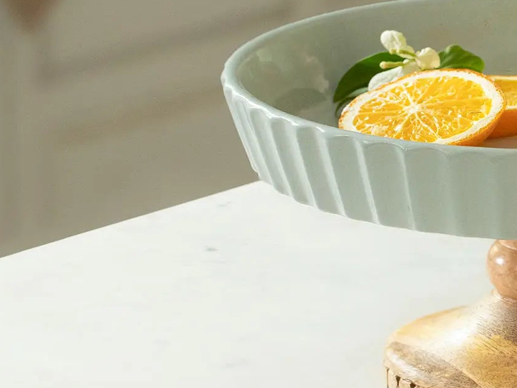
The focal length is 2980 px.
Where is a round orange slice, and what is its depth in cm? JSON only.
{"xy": [429, 108], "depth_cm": 122.4}
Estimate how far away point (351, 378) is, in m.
1.24
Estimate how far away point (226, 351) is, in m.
1.27
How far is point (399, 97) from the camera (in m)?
1.23
